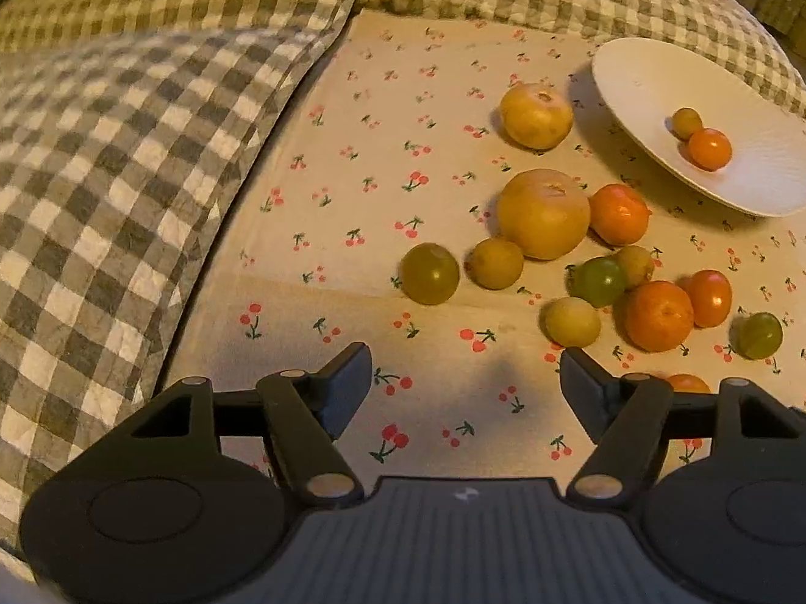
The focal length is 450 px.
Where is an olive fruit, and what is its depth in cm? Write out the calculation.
Pixel: (429, 273)
Edge pixels: (429, 242), (429, 305)
Size in pixels = 305 - 242 = 63 px
Actual size ~ 3.1 cm
Depth = focal length * actual size / size in pixels = 450 * 3.1 / 63 = 22.1 cm
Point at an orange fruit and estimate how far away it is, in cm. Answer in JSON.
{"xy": [710, 148], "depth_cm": 31.0}
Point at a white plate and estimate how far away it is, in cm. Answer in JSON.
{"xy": [753, 173], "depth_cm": 32.2}
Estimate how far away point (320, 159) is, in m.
0.28
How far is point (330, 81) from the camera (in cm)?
32.0
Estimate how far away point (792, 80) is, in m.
0.44
